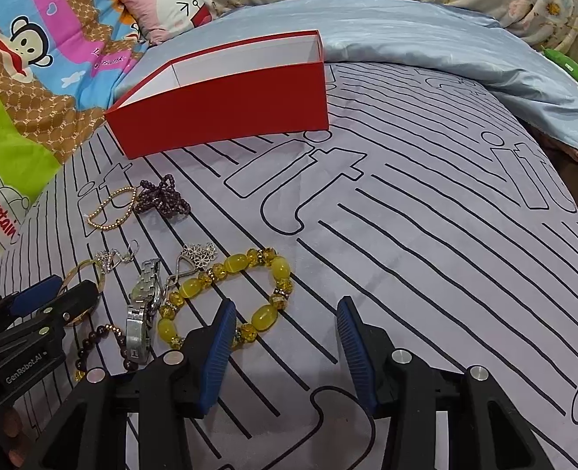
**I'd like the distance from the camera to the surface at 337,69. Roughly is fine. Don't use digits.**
thirty-four centimetres

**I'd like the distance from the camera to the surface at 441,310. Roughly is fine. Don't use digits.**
twelve centimetres

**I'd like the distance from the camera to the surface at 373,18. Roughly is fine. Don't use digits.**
fifty centimetres

